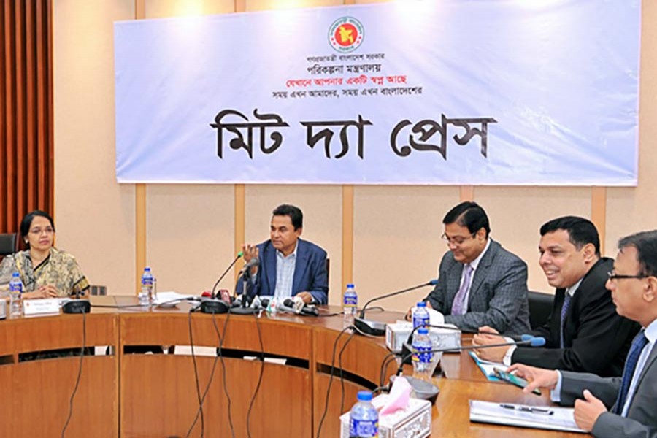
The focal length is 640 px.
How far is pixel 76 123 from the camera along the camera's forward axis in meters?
5.17

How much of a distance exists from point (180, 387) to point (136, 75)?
2.68 m

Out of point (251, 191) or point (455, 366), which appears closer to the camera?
point (455, 366)

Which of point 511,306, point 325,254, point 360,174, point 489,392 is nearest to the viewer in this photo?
point 489,392

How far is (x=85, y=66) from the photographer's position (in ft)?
16.8

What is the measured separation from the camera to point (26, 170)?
5477 mm

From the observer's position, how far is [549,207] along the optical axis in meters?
4.04

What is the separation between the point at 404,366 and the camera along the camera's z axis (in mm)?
2170

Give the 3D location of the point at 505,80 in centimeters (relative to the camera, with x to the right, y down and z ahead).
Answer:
(110, -86, 394)

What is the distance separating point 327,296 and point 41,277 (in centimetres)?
165

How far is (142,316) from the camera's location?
313cm

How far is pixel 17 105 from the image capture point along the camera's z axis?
5398 millimetres

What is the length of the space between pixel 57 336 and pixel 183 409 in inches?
27.4

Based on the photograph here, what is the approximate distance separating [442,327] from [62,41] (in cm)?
426

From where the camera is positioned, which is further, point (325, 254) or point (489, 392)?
point (325, 254)

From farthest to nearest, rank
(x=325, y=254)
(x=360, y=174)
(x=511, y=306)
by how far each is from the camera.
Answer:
1. (x=360, y=174)
2. (x=325, y=254)
3. (x=511, y=306)

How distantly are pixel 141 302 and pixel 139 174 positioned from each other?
68.8 inches

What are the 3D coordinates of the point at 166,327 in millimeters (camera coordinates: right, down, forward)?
(-801, 534, 3139)

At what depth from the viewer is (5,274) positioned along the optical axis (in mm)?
3592

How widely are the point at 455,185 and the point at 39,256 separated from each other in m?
2.62

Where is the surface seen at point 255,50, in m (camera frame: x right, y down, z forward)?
(-0.52, -1.20, 4.52)

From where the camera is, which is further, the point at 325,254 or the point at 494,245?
the point at 325,254

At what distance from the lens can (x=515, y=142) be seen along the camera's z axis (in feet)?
13.0
